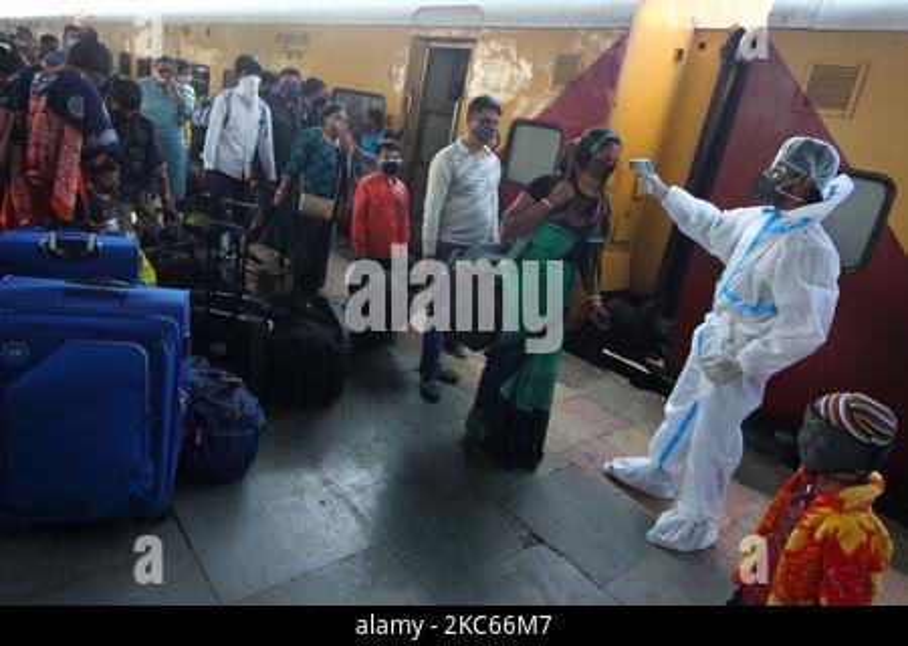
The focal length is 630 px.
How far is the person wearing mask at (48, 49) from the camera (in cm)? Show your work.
Edges: (48, 33), (48, 61)
Physical size ≈ 37.7 cm
Size in pixels = 61 − 33 = 28 px
Depth = focal length × physical size / size in pixels = 630 × 37.7 / 28 = 848.2 cm
